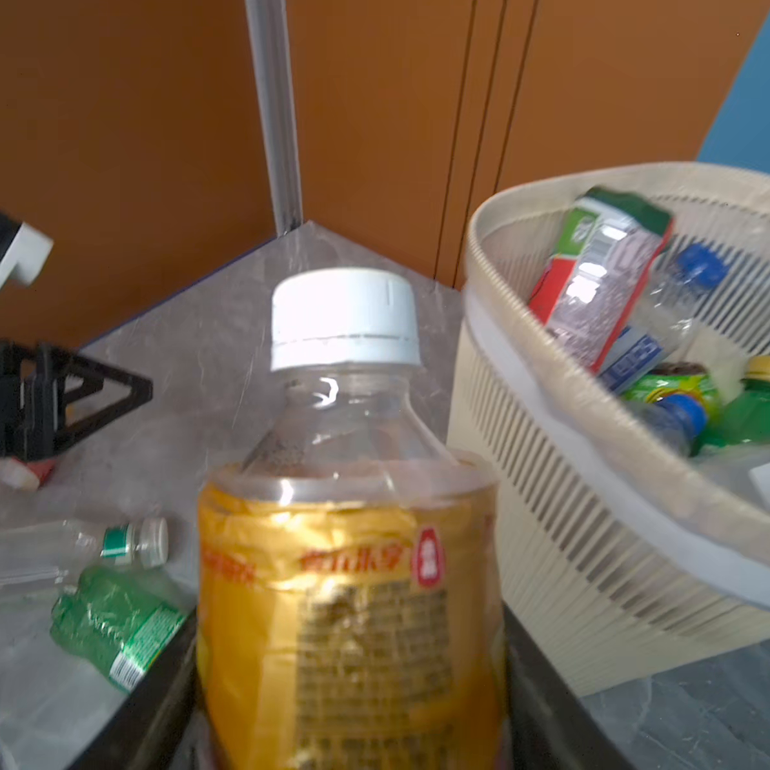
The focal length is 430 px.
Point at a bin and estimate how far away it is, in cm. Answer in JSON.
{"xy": [654, 574], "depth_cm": 17.7}
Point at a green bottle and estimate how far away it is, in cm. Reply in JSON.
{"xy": [116, 626], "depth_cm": 33.4}
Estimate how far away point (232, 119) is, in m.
0.723
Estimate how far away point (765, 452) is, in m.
0.217
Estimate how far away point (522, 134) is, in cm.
54.3
